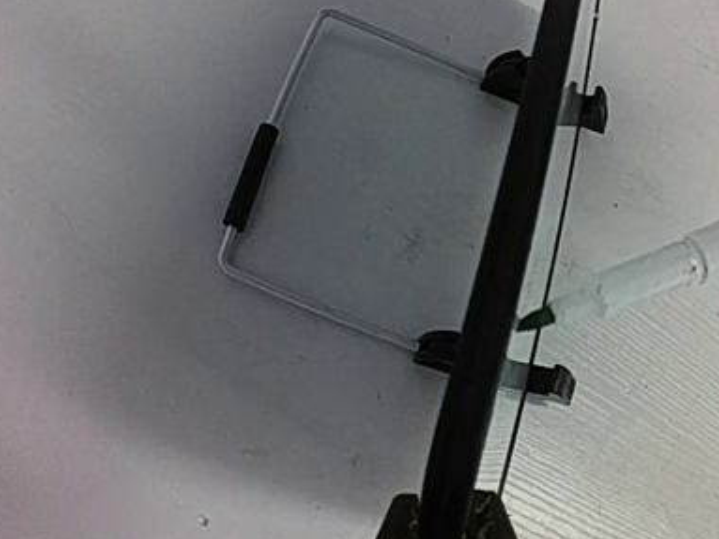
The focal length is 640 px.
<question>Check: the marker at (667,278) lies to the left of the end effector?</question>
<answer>Nope.</answer>
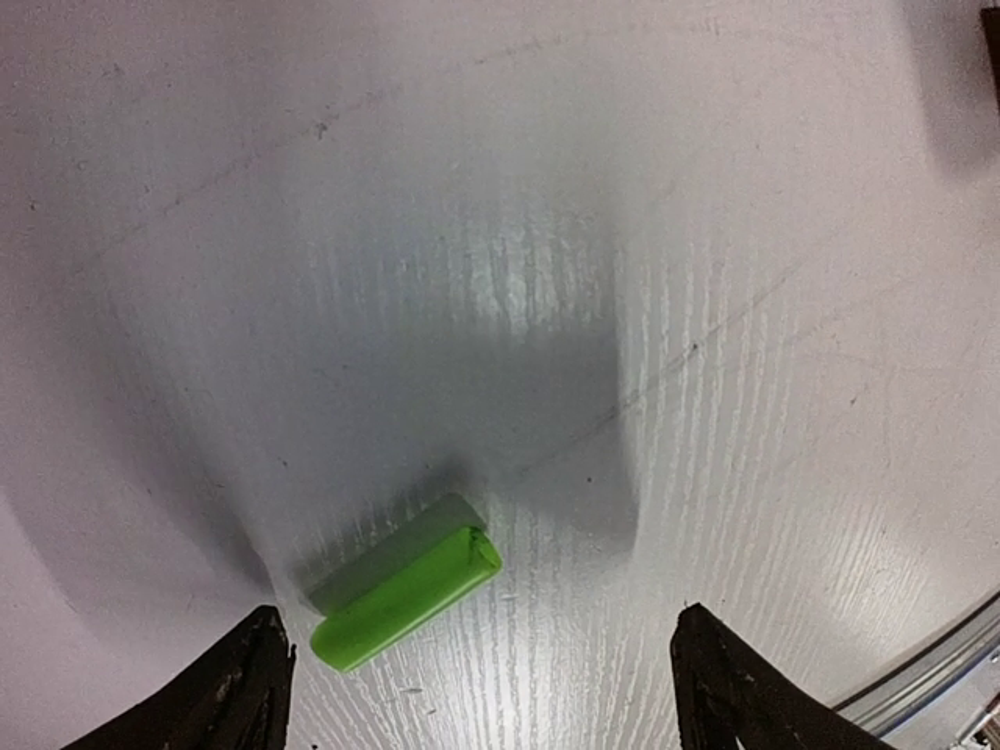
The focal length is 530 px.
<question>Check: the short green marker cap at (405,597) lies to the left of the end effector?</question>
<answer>Yep.</answer>
